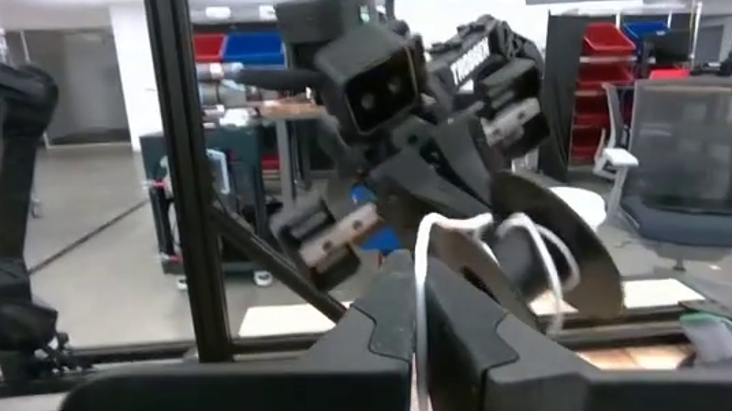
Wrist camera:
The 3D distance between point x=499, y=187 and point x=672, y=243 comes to 6.5 feet.
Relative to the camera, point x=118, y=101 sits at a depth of 16.6 feet.
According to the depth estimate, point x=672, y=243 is 5.7 feet from the camera.
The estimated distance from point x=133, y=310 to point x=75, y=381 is 6.1 feet.
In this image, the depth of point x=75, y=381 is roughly 1.9 feet.
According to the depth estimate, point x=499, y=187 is 0.6 feet from the camera.
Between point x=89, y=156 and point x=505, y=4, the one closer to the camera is point x=505, y=4.
